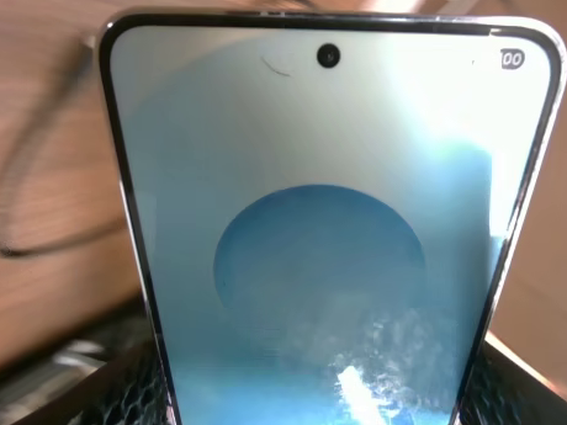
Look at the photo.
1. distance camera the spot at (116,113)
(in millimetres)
65
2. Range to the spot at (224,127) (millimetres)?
64
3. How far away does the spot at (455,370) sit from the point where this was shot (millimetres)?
82
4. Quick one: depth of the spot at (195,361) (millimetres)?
87
